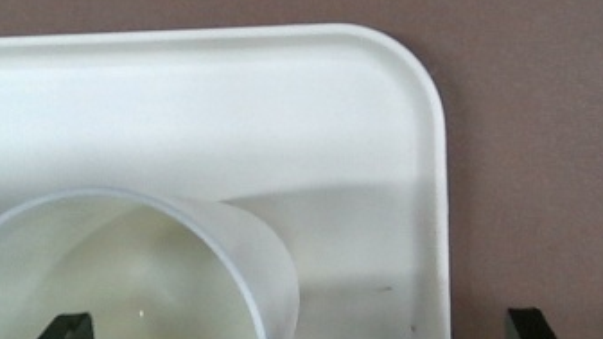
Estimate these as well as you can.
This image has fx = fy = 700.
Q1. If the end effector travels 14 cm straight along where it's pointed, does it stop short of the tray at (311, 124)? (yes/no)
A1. No.

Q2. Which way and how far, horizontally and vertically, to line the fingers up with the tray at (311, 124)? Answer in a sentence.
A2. To line the gripper up with the tray at (311, 124), it should move 0.1 cm to the right and 3.6 cm up.

